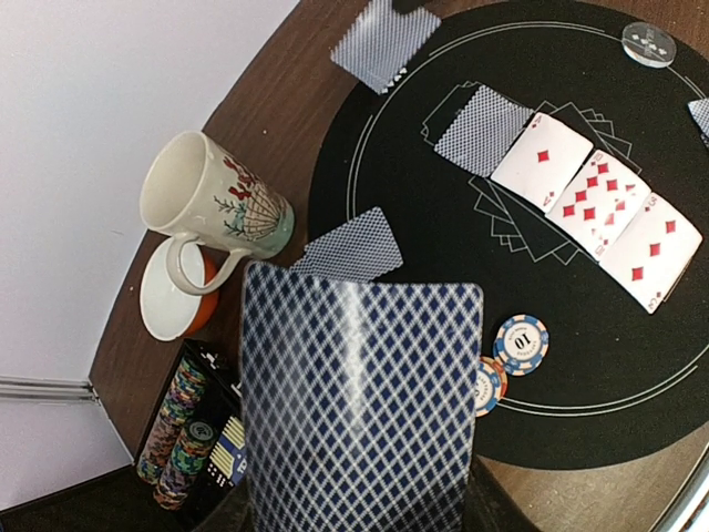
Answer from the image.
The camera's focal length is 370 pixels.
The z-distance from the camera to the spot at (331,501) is 3in.
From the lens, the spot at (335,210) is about 14in away.
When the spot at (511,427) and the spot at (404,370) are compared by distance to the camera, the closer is the spot at (404,370).
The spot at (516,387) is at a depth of 10in.
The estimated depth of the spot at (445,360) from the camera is 3in.
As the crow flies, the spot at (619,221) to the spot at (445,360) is 11in.
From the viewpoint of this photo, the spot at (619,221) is 10in away.
